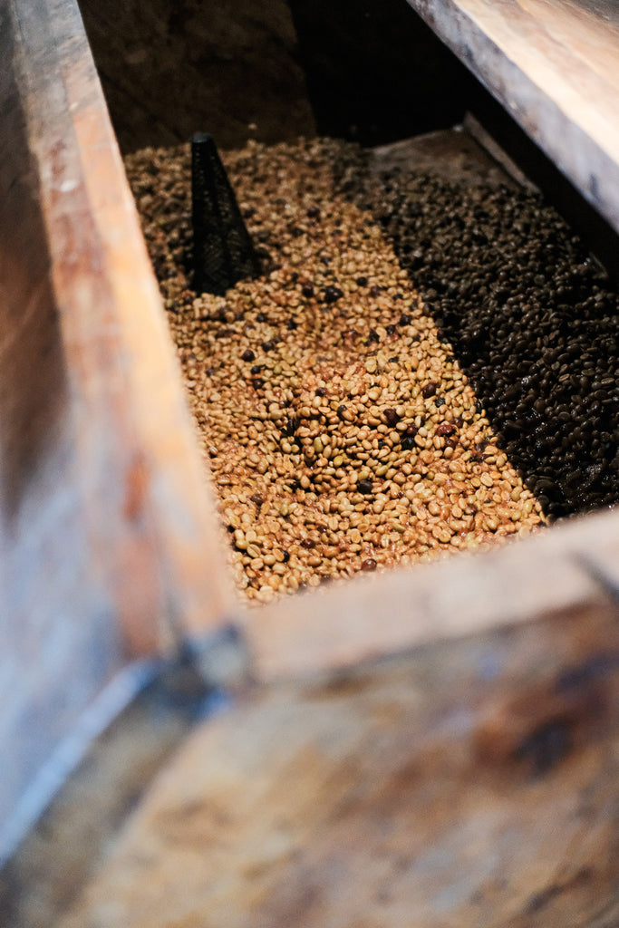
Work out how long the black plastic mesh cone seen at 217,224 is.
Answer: 17.0 centimeters
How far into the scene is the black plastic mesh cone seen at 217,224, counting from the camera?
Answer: 107.9 centimeters
